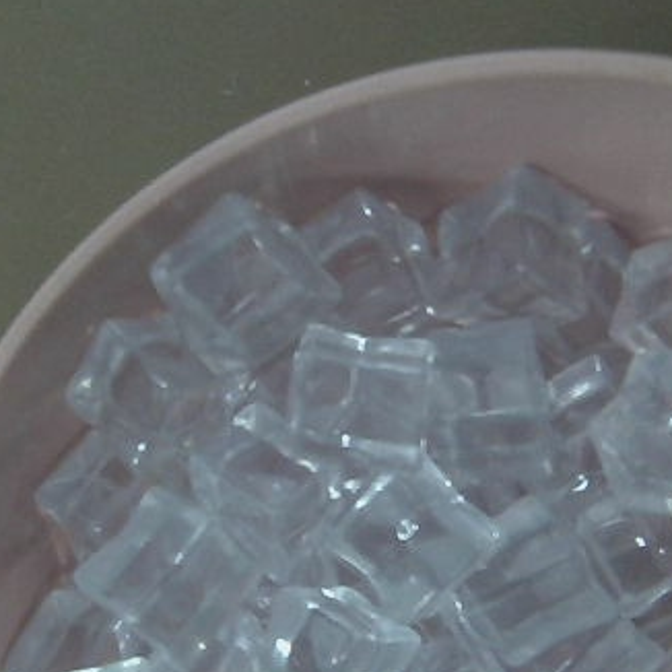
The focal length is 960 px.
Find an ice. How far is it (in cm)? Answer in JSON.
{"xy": [242, 287], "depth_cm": 16.5}
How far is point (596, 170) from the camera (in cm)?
16.6
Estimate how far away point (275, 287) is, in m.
0.166
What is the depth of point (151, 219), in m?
0.150
